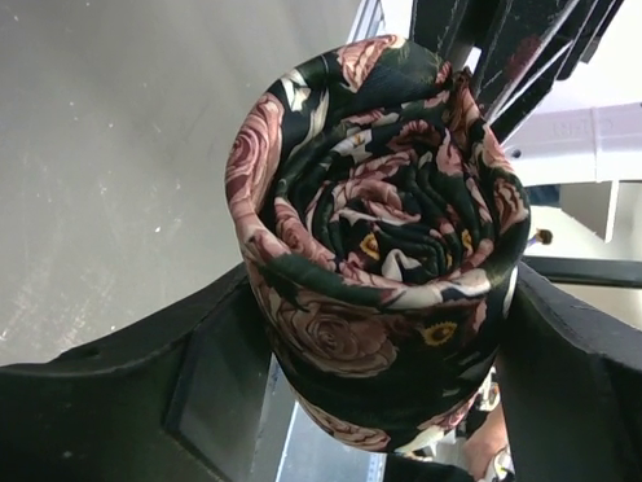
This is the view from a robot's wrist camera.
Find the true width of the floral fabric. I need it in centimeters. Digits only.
6.0
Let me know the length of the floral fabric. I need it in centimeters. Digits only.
9.3
